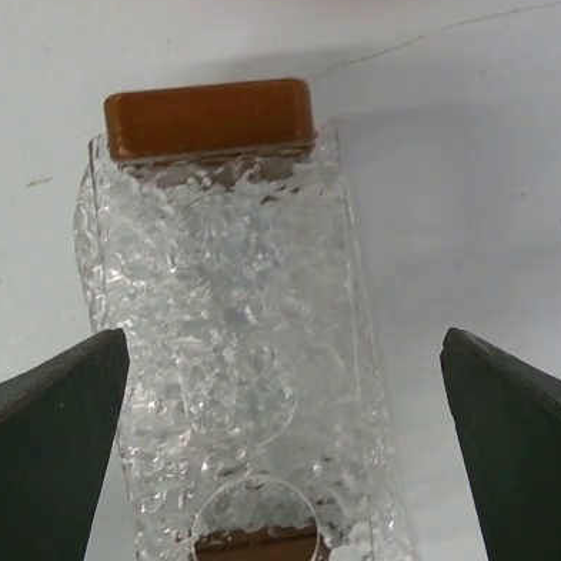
| the brown block width | 0.02 m. |
| the brown block length | 0.06 m. |
| the tray camera depth | 0.24 m. |
